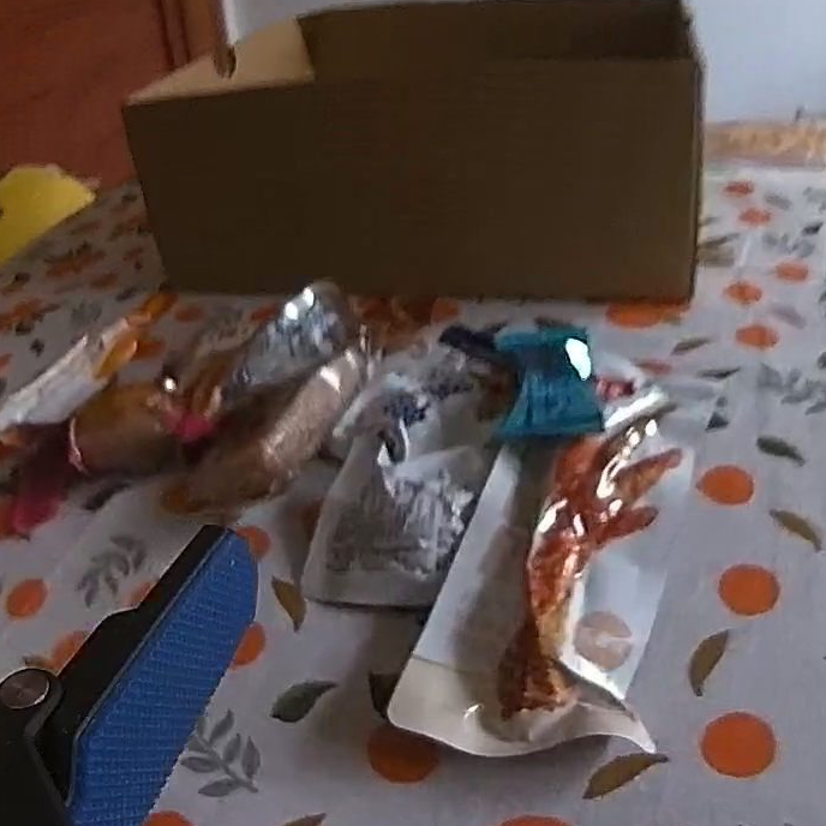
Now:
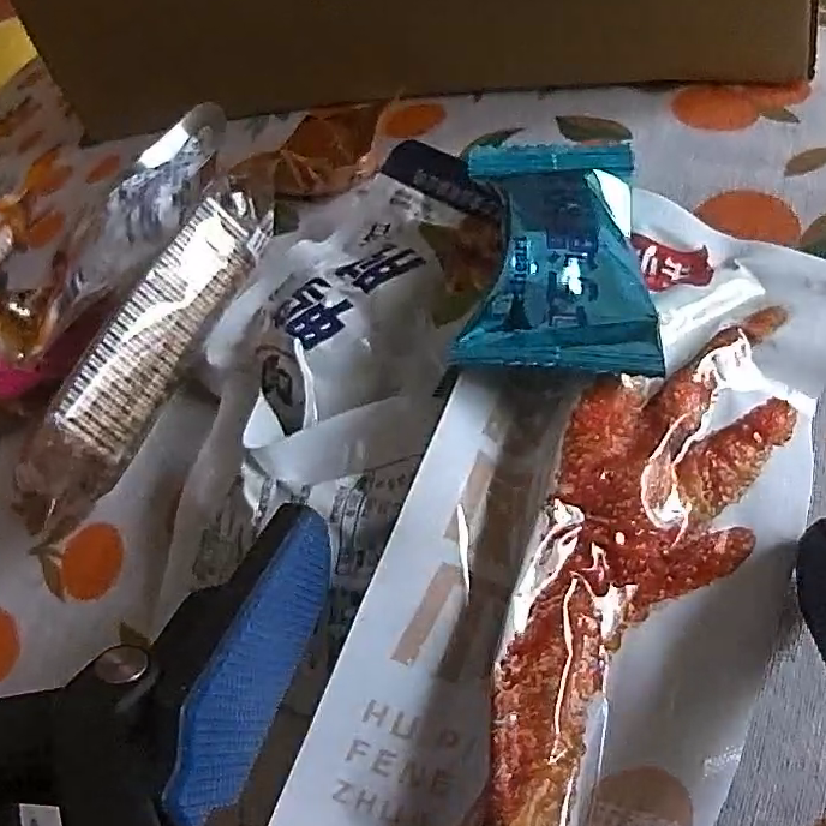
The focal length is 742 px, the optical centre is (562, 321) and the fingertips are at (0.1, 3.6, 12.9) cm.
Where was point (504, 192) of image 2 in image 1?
[518, 355]
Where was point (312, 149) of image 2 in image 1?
[382, 320]
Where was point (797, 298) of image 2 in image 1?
[685, 400]
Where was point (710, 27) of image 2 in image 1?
[628, 263]
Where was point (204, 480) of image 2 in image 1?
[343, 490]
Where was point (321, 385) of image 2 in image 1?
[413, 446]
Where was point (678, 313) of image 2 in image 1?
[615, 411]
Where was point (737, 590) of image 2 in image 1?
[649, 536]
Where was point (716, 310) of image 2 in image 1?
[637, 408]
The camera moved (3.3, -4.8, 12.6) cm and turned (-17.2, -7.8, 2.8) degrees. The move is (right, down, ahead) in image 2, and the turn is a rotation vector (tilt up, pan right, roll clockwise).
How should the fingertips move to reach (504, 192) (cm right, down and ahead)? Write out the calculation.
In image 1: (518, 355)
Lens distortion: small
Without the rotation = (518, 355) rotated by (17.2, 7.8, -2.8) degrees = (616, 127)
Shift in x = 616 − 504 = 112 px
Pixels from centre = 616 − 562 = 54 px
Depth = (focal length × move right − pixels from centre × move ahead) / shift = (742 × 3.3 − 54 × 12.6) / 112 = (2448.6 − 680.4) / 112 = 1768.2 / 112 = 15.8 cm
Right of the camera = (x − centre x) × depth / focal length = (504 − 562) × 15.8 / 742 = -1.2 cm
Down from the camera = (y − centre y) × depth / focal length = (192 − 321) × 15.8 / 742 = -2.7 cm
From the fingertips = (right, down, depth) − fingertips = (-1.2, -2.7, 15.8) − (0.1, 3.6, 12.9) = (-1.3, -6.3, 2.9) cm
Between the fingers? no
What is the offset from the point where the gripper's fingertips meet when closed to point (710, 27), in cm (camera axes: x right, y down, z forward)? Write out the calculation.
In image 1: (628, 263)
Lens distortion: too large to triangulate
Depth by eye ≈ 20.1 cm
Right of the camera ≈ 4.3 cm
Down from the camera ≈ -8.6 cm
From the fingertips = (right, down, depth) − fingertips = (4.3, -8.6, 20.1) − (0.1, 3.6, 12.9) = (4.2, -12.2, 7.2) cm
Between the fingers? no
